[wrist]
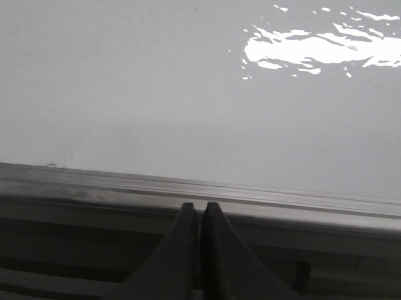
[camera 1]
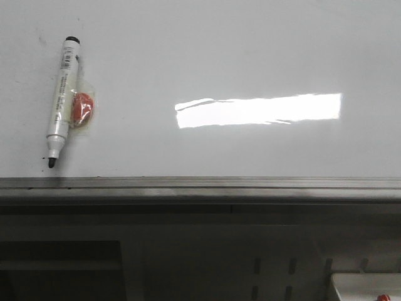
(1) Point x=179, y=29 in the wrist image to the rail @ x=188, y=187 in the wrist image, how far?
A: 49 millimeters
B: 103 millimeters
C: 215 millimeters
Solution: B
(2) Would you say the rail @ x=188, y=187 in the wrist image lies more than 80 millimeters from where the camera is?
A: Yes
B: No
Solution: A
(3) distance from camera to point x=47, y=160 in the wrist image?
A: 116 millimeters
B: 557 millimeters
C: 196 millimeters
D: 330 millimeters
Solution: C
